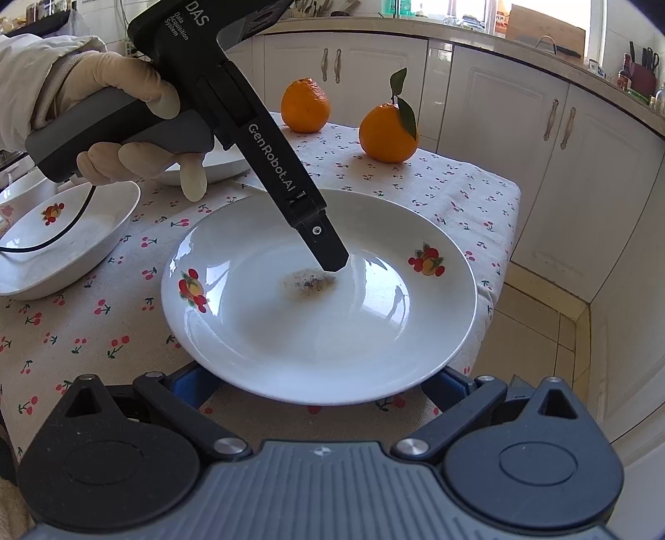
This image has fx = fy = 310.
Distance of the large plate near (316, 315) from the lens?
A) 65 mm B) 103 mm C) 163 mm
C)
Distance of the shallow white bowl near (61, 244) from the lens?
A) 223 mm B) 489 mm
A)
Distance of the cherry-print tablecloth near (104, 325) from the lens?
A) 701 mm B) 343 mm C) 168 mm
C)
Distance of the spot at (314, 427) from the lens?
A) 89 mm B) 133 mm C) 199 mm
B)
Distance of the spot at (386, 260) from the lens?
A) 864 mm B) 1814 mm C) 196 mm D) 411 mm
C)
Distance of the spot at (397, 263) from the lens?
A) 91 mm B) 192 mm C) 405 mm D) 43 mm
B)
